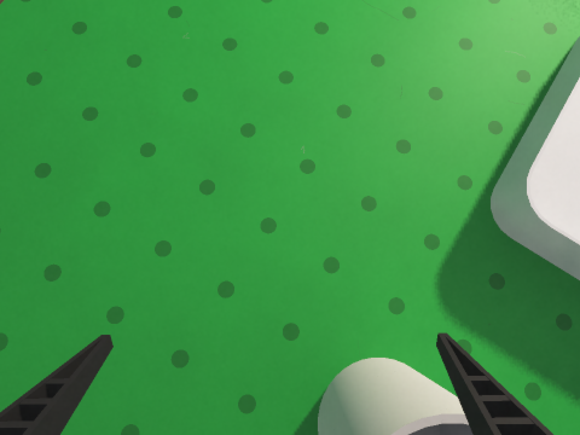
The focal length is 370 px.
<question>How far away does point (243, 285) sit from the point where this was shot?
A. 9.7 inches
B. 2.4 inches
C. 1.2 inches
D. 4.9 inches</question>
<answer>A.</answer>
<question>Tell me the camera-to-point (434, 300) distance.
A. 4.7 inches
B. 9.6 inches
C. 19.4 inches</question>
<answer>B.</answer>
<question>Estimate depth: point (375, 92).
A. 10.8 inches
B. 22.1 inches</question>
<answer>A.</answer>
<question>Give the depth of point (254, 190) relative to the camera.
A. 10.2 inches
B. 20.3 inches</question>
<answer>A.</answer>
